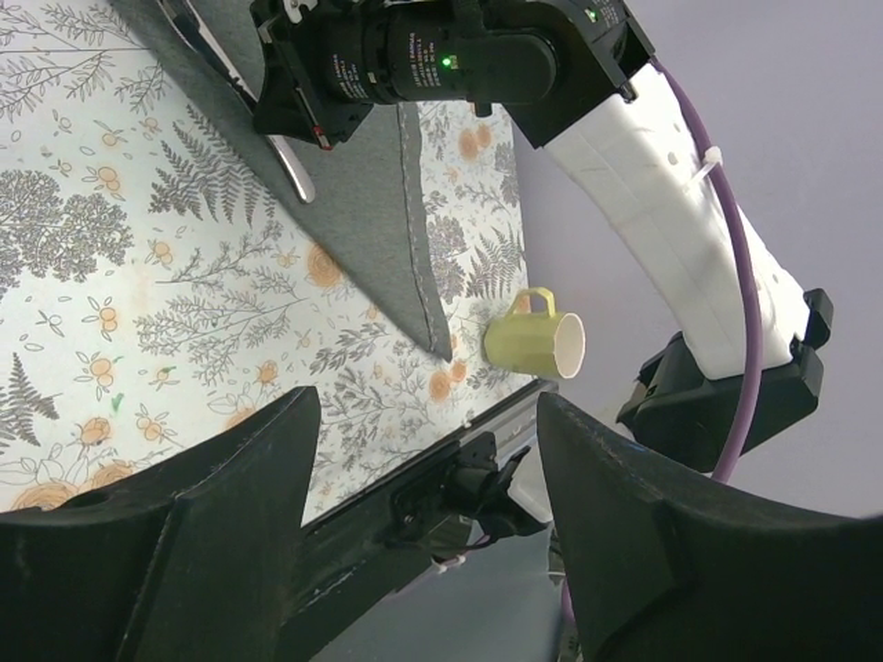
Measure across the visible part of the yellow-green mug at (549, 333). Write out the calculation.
Actual span ≈ 11.9 cm
Edge pixels: (491, 323), (583, 339)
Apparent span = √((583 − 491)² + (339 − 323)²) = 93 px
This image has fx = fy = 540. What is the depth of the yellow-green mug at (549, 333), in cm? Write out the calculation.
Distance = focal length × actual span / apparent span = 540 × 11.9 / 93 = 69.1 cm
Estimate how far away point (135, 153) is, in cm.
38.2
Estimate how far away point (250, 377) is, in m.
0.459
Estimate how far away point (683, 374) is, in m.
0.358
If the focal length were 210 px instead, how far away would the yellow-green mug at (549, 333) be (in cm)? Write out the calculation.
Distance = focal length × actual span / apparent span = 210 × 11.9 / 93 = 26.9 cm
